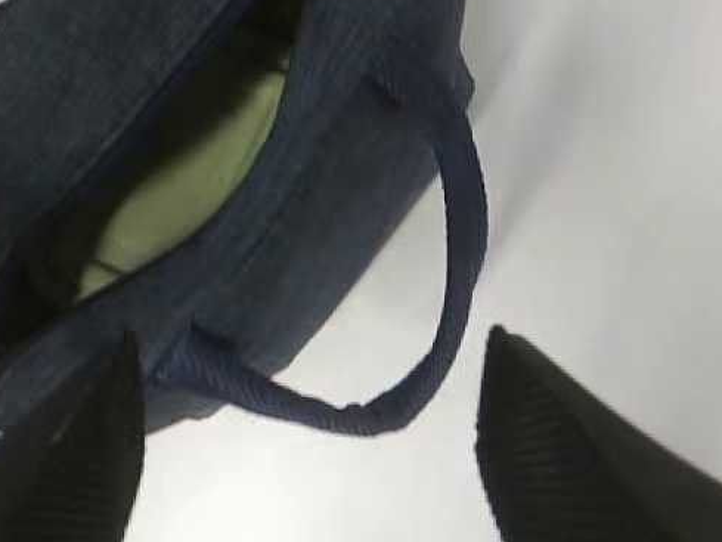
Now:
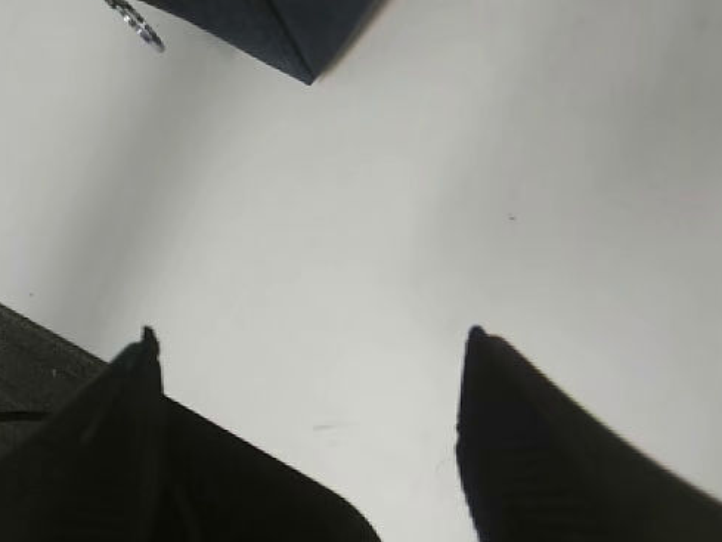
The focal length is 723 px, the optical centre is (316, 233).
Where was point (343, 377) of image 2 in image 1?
out of view
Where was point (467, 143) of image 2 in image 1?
[324, 477]
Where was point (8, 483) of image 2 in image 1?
on the gripper
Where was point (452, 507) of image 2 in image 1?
out of view
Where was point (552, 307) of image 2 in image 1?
out of view
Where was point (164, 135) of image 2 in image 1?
hidden
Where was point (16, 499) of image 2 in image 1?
on the gripper
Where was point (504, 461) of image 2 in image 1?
on the gripper
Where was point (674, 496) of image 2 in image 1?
on the gripper
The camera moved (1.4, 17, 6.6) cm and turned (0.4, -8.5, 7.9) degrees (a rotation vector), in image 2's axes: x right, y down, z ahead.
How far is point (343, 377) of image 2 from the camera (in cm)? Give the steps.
In image 1: out of view, so can't triangulate
Estimated depth: about 33.2 cm
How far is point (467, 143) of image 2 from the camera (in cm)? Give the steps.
In image 1: (324, 477)
Lens distortion: small
Without the rotation = (324, 477) rotated by (-0.4, 8.5, -7.9) degrees = (467, 476)
Parallax in y = 476 - 143 = 333 px
Pixels from centre = 476 - 233 = 243 px
Depth = (focal length * move down - pixels from centre * move ahead) / parallax = (723 * 17 - 243 * 6.6) / 333 = (12291 - 1603.8) / 333 = 10687.2 / 333 = 32.1 cm
